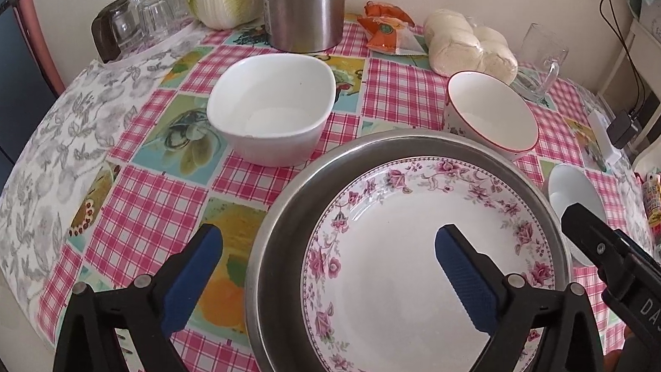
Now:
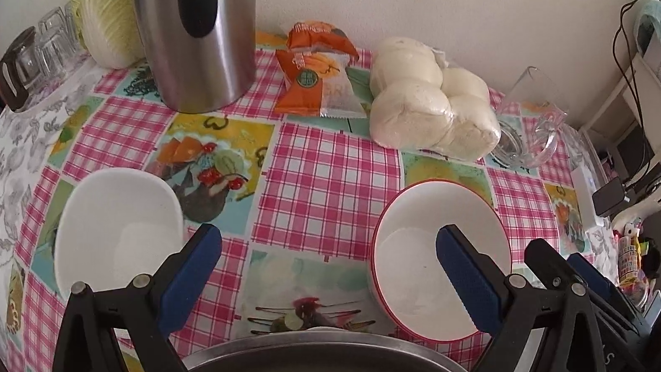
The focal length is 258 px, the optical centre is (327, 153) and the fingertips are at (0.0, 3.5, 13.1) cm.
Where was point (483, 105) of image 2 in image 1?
[502, 45]
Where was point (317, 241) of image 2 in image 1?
[406, 118]
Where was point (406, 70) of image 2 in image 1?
[448, 23]
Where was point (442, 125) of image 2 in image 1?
[476, 55]
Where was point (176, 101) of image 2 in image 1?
[288, 44]
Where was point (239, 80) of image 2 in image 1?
[333, 35]
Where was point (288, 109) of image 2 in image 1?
[374, 47]
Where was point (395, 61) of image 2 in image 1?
[440, 20]
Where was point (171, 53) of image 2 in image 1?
[292, 6]
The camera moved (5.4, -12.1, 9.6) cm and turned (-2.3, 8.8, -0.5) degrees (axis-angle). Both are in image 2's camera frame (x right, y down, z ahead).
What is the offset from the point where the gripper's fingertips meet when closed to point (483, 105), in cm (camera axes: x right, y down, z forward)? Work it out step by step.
Same point in image 1: (502, 45)
Lens distortion: too large to triangulate
Depth: about 22.3 cm
Right of the camera: about 15.7 cm
Down from the camera: about -4.9 cm
Offset = (right, down, depth) - fingertips = (15.7, -4.9, 22.3) - (0.0, 3.5, 13.1) = (15.7, -8.4, 9.2) cm
Is that point where the fingertips would close? no
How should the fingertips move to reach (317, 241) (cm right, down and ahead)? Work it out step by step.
Same point in image 1: (406, 118)
Lens distortion: small
With the camera's turn undone = (406, 118) rotated by (2.3, -8.8, 0.5) degrees = (365, 109)
Parallax in y = 109 - 241 = -132 px
Pixels from centre = 109 - 153 = -44 px
Depth = (focal length * move down - pixels from centre * move ahead) / parallax = (258 * (-12.1) - (-44) * 9.6) / (-132) = (-3121.8 - (-422.4)) / (-132) = -2699.4 / (-132) = 20.4 cm
Right of the camera: about -0.8 cm
Down from the camera: about 7.3 cm
Offset = (right, down, depth) - fingertips = (-0.8, 7.3, 20.4) - (0.0, 3.5, 13.1) = (-0.8, 3.8, 7.3) cm
Is that point where the fingertips would close? no
